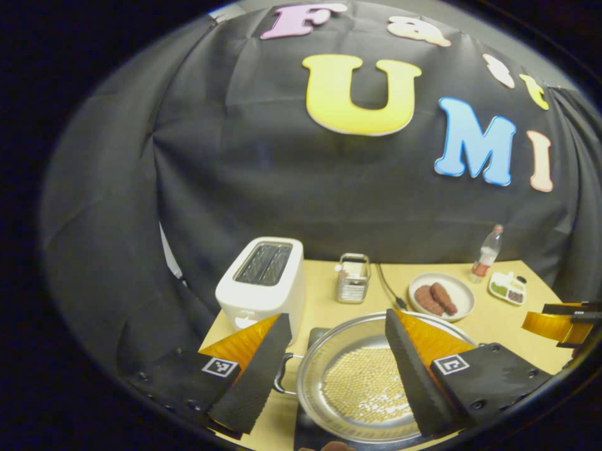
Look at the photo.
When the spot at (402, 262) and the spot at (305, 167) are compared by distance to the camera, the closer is the spot at (305, 167).
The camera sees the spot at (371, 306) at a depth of 43.8 cm.
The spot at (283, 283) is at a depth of 31.6 cm.
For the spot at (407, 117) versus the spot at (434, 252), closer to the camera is the spot at (407, 117).
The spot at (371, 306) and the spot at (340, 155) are 45.6 cm apart.
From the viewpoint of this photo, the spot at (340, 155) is 50.2 cm away.
